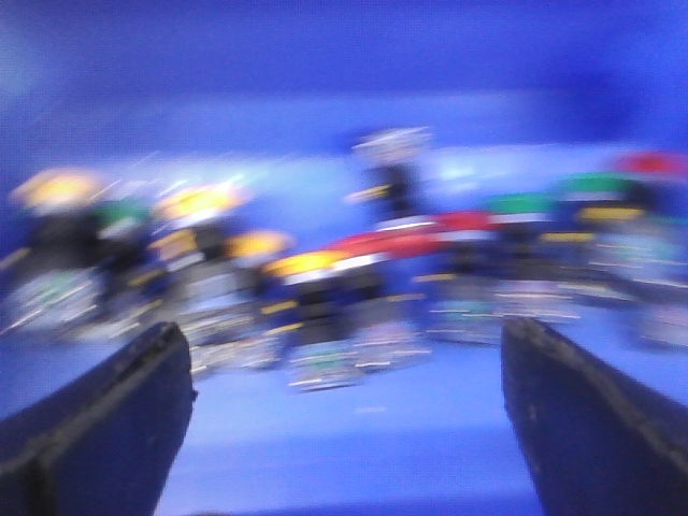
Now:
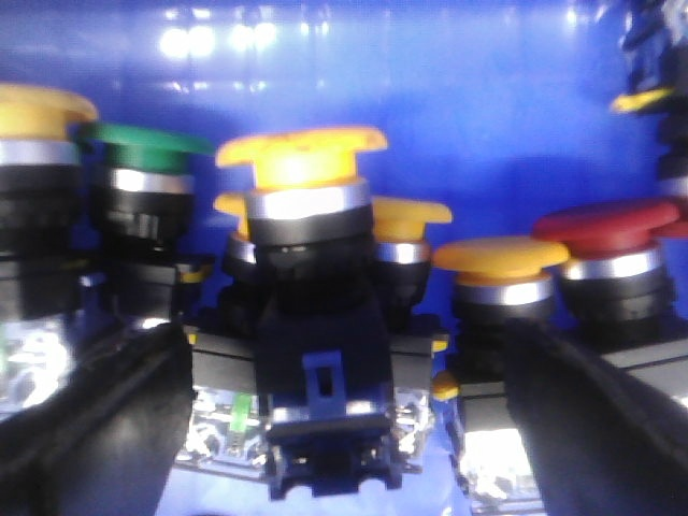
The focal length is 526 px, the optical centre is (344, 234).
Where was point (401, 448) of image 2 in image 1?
[266, 361]
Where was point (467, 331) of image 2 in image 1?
[301, 299]
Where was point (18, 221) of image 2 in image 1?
[77, 229]
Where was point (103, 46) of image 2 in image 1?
[110, 169]
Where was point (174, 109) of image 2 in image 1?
[147, 200]
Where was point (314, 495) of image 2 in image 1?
[214, 347]
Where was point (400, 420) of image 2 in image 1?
[265, 345]
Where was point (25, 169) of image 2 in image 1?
[84, 206]
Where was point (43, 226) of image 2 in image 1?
[88, 233]
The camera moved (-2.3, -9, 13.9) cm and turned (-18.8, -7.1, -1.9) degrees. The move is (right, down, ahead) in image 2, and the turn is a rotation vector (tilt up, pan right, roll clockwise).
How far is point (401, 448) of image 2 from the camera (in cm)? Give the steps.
Same point in image 1: (266, 361)
Lens distortion: small
Without the rotation = (266, 361) rotated by (18.8, 7.1, 1.9) degrees = (332, 184)
Shift in y = 184 - 448 = -264 px
Pixels from centre = 184 - 234 = -50 px
Depth = (focal length · move down - pixels from centre · move ahead) / shift = (526 · (-9) - (-50) · 13.9) / (-264) = (-4734 - (-695)) / (-264) = -4039 / (-264) = 15.3 cm
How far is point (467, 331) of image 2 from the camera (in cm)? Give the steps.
Same point in image 1: (301, 299)
Lens distortion: small
Without the rotation = (301, 299) rotated by (18.8, 7.1, 1.9) degrees = (367, 124)
Shift in y = 124 - 331 = -207 px
Pixels from centre = 124 - 234 = -110 px
Depth = (focal length · move down - pixels from centre · move ahead) / shift = (526 · (-9) - (-110) · 13.9) / (-207) = (-4734 - (-1529)) / (-207) = -3205 / (-207) = 15.5 cm
